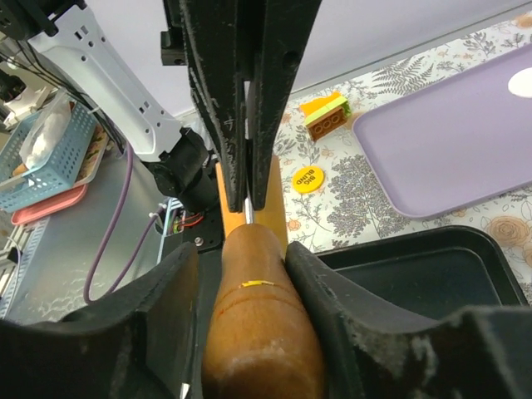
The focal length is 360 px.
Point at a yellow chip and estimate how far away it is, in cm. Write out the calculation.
Position in the image: (309, 179)
Opposite edges: (293, 187), (323, 172)
Apparent size = √((323 − 293)² + (187 − 172)²) = 34 px
Real size ≈ 5.1 cm
Depth = focal length × real size / apparent size = 360 × 5.1 / 34 = 54.0 cm
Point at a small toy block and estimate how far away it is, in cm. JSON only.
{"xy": [326, 114], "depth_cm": 58.1}
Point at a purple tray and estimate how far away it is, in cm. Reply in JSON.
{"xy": [460, 141], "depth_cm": 47.4}
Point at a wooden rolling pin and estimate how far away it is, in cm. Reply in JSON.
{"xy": [257, 332], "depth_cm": 8.3}
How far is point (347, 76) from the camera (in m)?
0.71
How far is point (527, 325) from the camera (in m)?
0.03
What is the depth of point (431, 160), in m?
0.48
